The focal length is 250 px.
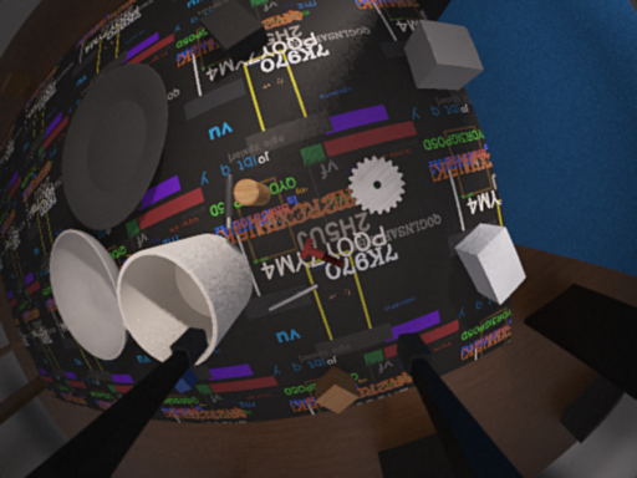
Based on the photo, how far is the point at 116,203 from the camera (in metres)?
0.21

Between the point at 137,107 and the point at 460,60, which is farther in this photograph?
the point at 137,107

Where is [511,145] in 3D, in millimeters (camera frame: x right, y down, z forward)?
(474, -230, 444)

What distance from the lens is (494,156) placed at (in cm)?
52.8

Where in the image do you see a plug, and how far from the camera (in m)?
[229, 199], 0.211 m

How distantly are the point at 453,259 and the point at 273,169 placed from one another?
19.8 cm

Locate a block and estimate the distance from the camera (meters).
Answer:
(336,390), 0.212 meters

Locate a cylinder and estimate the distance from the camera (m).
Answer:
[251, 193], 0.173 m

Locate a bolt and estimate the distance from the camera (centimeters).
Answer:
(319, 254), 21.2 centimeters

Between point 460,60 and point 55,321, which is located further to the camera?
point 55,321

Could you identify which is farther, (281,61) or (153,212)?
(153,212)

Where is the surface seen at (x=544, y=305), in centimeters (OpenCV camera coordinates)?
(128.3, 37.8, 95.1)

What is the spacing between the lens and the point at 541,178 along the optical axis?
0.38 metres

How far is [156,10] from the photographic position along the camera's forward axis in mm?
184

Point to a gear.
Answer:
(367,189)

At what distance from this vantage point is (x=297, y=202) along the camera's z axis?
220 mm

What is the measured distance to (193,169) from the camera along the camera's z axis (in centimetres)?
21.6

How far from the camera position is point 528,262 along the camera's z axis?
0.92 meters

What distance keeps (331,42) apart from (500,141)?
1.765ft

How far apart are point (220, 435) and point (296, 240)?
1561mm

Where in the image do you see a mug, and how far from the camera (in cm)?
(174, 295), 21.8 cm

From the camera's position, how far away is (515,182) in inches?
18.79

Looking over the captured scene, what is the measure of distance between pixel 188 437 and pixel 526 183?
2.09 metres
